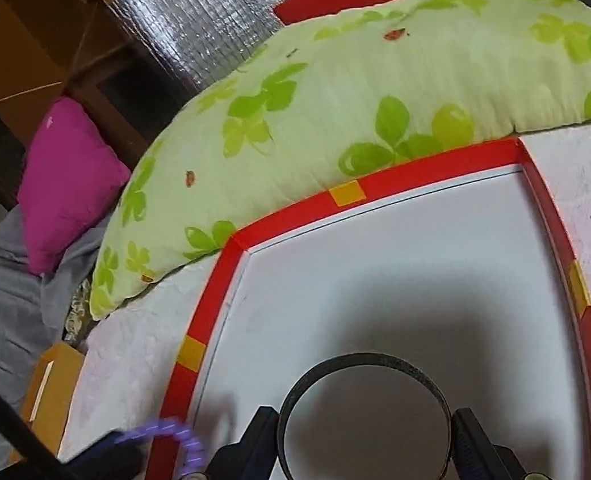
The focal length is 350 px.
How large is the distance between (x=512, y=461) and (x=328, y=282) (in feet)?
0.596

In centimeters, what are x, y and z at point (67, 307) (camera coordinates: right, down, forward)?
(-48.9, 10.5, 61.8)

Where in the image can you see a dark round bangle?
[364, 362]

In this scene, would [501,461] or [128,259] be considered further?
[128,259]

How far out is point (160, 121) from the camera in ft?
3.069

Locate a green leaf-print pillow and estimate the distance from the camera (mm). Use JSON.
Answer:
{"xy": [412, 81], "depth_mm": 253}

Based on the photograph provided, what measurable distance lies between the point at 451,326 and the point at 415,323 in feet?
0.070

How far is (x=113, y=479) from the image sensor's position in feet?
0.390

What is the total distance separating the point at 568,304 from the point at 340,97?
0.238 metres

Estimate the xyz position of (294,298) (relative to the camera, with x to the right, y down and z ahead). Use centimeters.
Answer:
(-0.1, 4.3, 25.3)

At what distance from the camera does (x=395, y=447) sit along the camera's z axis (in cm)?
13.5

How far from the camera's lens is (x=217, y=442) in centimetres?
20.6

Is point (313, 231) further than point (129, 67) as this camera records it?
No

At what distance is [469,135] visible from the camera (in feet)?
0.829

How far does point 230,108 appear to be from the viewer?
1.228 ft

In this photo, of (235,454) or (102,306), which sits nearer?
(235,454)

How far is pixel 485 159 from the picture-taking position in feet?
0.708

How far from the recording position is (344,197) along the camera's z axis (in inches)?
10.95

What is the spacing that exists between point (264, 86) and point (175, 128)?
0.160 metres
